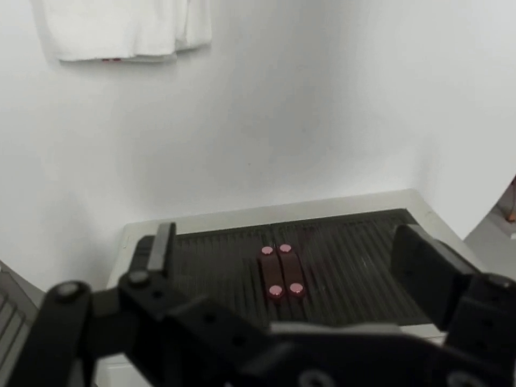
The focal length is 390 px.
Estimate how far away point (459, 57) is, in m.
0.52
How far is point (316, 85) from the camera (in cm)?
54.1
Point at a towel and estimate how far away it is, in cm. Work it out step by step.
Pixel: (107, 30)
Endpoints: (49, 30), (211, 30)
Size in the image = 211 − 49 = 162 px
Real size ≈ 20.1 cm
Depth = focal length × real size / size in the image = 390 × 20.1 / 162 = 48.4 cm
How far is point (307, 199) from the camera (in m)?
0.64
